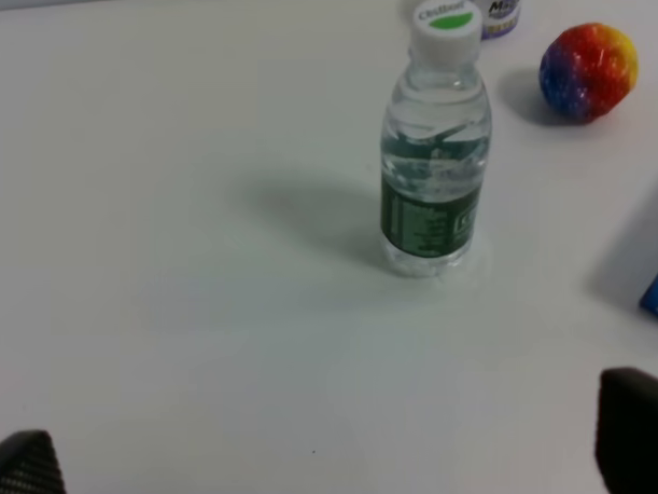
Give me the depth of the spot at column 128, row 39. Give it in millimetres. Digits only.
624
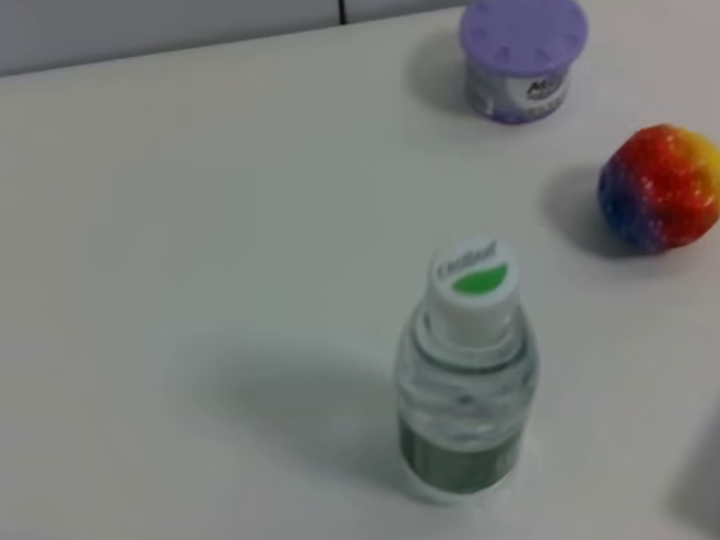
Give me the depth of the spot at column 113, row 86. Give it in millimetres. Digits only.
639
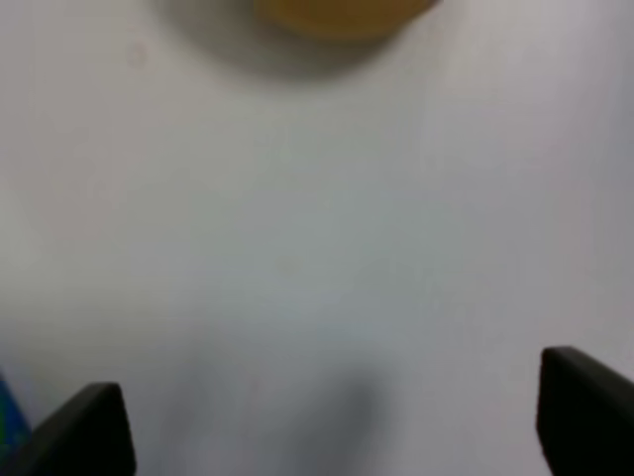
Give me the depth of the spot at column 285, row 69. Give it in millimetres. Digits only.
162
